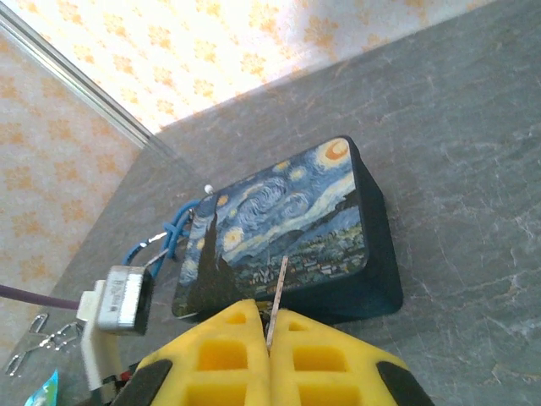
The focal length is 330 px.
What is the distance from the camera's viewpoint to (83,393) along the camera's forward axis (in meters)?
0.400

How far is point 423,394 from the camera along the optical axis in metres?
0.054

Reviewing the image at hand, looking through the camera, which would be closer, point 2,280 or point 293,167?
point 293,167

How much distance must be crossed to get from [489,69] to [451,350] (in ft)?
0.884

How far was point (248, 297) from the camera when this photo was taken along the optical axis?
23.1cm

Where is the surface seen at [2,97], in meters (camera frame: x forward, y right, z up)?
(0.672, -0.558, 0.210)

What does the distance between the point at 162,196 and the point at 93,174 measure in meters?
0.320

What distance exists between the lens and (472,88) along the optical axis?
1.050ft

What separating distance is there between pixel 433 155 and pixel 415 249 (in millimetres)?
96

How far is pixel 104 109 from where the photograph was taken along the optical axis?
0.813 meters

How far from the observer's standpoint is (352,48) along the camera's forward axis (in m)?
0.513

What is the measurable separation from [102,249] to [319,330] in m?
0.632

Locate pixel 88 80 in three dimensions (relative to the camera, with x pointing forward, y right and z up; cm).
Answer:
(77.9, -44.2, 28.4)

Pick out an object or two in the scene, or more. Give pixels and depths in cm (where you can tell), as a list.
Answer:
- painted tin [286,222]: 25.1 cm
- key [280,287]

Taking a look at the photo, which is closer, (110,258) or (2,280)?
(110,258)

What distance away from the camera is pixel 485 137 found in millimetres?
281

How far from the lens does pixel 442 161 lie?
0.960 feet

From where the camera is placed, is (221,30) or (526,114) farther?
(221,30)
